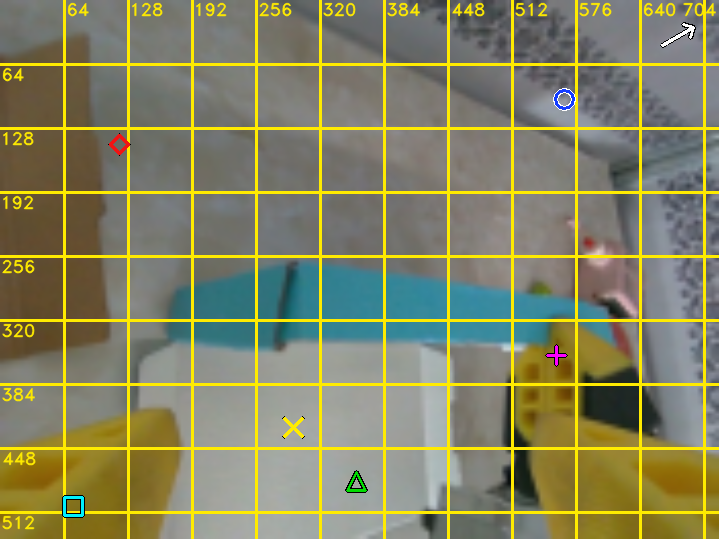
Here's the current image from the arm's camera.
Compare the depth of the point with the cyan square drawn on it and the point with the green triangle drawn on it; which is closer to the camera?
point with the cyan square drawn on it
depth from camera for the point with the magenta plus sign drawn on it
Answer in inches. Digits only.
8.7
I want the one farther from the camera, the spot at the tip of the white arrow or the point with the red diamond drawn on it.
spot at the tip of the white arrow
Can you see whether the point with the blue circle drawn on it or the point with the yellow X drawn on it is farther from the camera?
point with the blue circle drawn on it
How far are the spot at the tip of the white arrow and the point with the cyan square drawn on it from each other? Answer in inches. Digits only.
23.1
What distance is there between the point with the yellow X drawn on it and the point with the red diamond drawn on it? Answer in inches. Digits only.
7.7
